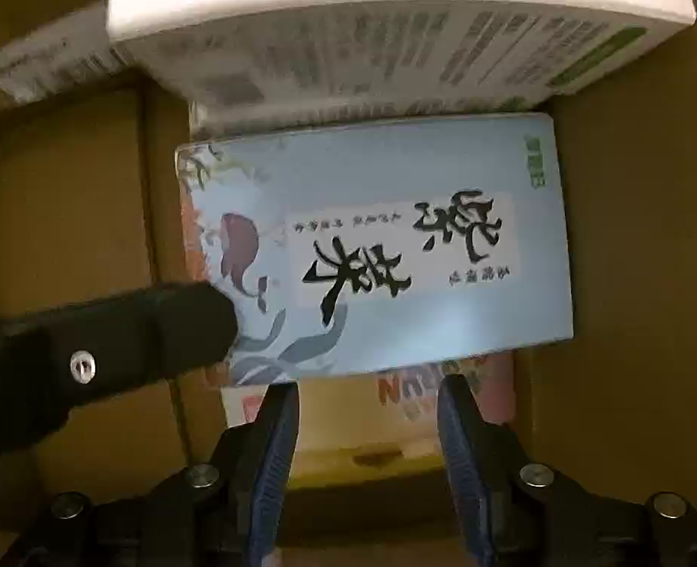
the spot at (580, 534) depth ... 6.2 centimeters
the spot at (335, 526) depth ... 19.8 centimeters
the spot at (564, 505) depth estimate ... 6.9 centimeters
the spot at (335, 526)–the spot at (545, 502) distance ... 15.4 centimeters
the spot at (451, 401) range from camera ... 10.7 centimeters
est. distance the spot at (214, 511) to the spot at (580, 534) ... 6.3 centimeters
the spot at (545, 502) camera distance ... 7.1 centimeters
